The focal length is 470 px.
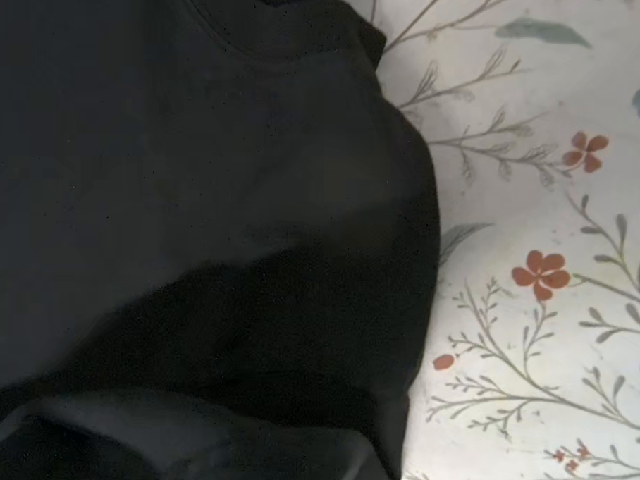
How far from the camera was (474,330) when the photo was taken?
0.648 ft

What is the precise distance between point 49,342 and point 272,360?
11.4 cm

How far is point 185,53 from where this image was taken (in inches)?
7.98

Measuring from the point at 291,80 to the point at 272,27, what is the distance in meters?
0.020

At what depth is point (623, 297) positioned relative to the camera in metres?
0.186

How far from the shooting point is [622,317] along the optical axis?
186 mm

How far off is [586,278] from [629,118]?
0.189 feet

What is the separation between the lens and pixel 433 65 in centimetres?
20.6

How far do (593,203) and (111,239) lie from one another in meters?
0.202

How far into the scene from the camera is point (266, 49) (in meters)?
0.198

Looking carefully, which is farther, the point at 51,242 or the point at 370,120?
the point at 51,242

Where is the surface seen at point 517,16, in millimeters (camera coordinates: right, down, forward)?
(77, -80, 200)

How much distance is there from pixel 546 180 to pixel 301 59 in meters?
0.106

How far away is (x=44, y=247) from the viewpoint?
219 millimetres

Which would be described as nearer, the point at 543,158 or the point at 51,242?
the point at 543,158

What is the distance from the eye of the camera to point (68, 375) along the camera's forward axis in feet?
0.735

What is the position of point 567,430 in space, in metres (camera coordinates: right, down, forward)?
(0.099, 0.072, 0.188)

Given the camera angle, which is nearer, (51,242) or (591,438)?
(591,438)

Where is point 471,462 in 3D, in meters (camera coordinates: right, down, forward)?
(0.064, 0.089, 0.195)

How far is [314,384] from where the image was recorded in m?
0.198

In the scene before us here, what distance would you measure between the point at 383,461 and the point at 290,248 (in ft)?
0.309
